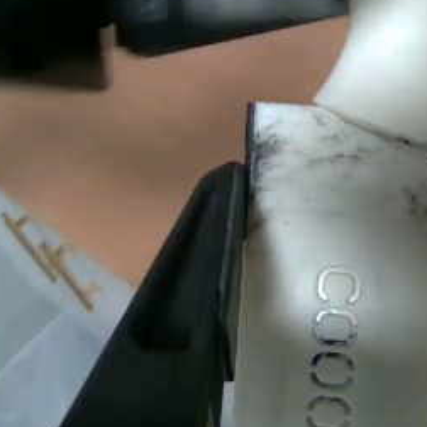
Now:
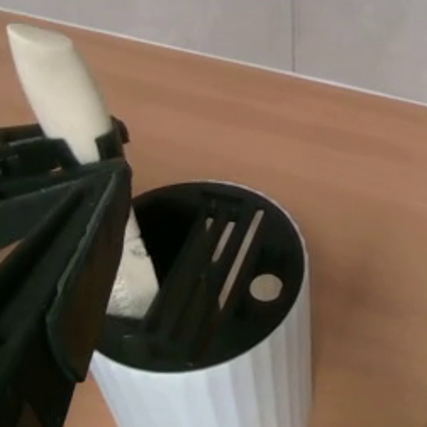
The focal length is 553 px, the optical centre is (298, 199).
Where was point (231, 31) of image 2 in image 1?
out of view
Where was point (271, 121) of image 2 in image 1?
out of view
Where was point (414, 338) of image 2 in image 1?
out of view
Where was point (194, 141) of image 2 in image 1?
hidden
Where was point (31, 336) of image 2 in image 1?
on the gripper
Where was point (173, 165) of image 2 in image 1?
hidden
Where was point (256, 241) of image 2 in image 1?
out of view
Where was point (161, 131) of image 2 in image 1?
hidden
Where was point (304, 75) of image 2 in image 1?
out of view
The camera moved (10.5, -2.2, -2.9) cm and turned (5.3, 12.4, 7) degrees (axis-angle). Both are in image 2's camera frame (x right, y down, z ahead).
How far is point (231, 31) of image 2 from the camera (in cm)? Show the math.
Match in image 1: out of view, so can't triangulate
Depth by eye: about 84.6 cm
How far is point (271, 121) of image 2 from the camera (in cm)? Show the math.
Match in image 1: out of view, so can't triangulate
Depth by eye: about 78.7 cm
